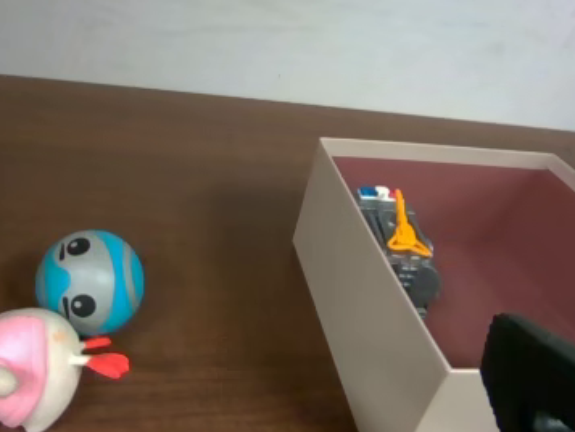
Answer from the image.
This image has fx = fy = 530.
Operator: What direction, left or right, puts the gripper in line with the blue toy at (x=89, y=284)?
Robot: left
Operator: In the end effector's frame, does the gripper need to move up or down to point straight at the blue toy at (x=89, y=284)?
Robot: down
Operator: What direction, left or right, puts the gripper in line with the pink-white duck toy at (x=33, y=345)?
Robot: left
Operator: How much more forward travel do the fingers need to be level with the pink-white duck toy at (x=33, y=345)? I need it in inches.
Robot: 4.0 inches
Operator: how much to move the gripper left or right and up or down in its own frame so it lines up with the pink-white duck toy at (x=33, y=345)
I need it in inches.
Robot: left: 3.6 inches; down: 4.2 inches
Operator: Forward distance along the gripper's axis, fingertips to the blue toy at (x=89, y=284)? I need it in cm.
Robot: 14.3 centimeters
